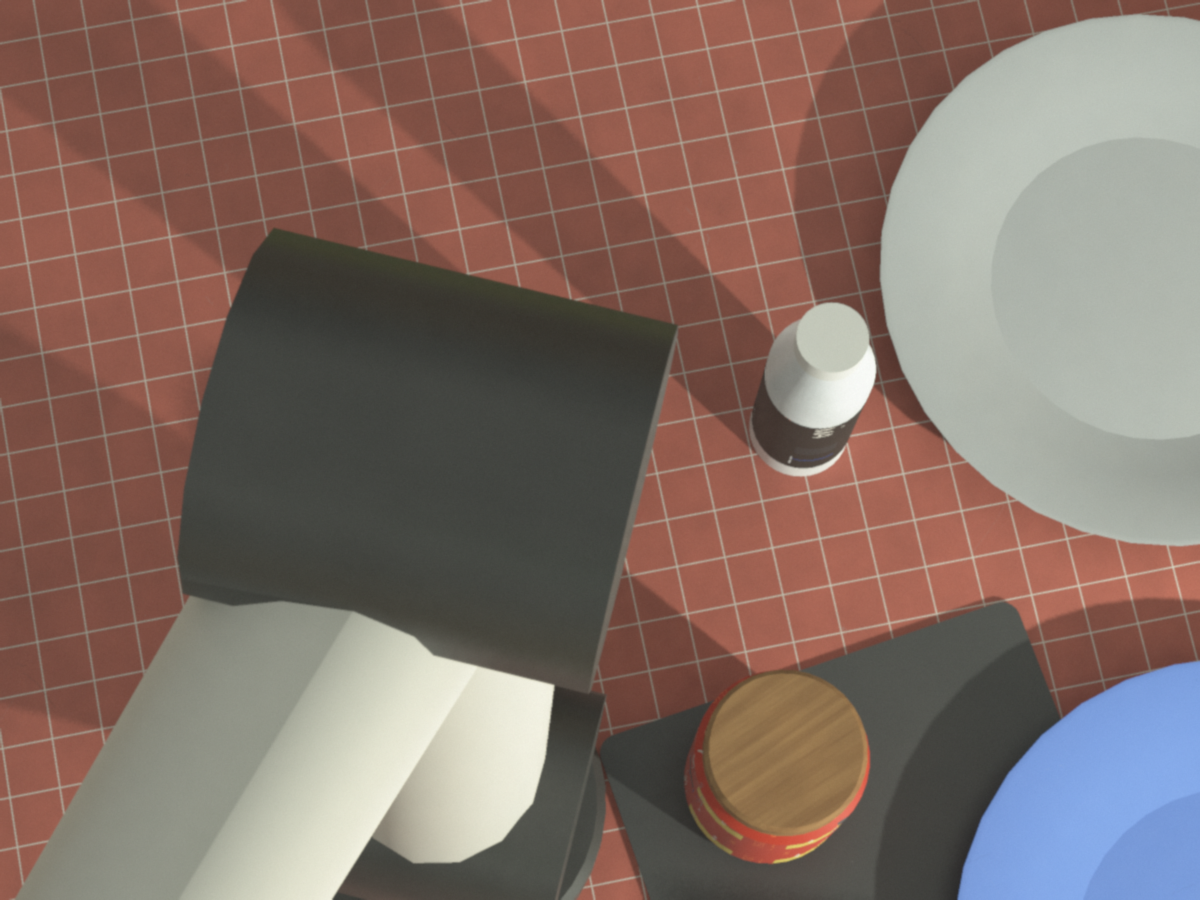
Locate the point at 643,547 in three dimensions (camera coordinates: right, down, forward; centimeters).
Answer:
(2.0, 4.5, 122.2)

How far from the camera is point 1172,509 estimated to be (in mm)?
1215

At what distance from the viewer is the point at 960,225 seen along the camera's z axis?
4.116 ft

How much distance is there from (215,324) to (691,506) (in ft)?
0.779

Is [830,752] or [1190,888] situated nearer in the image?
[830,752]

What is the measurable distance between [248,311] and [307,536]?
0.061 metres

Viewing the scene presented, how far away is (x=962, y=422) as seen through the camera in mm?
1220

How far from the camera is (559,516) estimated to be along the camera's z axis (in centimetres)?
68.7

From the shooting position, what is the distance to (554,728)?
1065 mm

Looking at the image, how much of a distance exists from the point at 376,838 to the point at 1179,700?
1.234 ft

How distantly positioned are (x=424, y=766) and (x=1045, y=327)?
0.465m

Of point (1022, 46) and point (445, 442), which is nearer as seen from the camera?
point (445, 442)

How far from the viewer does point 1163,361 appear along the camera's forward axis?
1.246m

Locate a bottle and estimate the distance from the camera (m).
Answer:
[812, 390], 1.119 m

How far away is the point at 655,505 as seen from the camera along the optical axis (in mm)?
1227

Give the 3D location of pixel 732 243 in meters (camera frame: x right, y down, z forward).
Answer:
(0.063, -0.097, 1.260)

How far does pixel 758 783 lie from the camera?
3.581 feet

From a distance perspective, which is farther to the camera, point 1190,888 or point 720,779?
point 1190,888
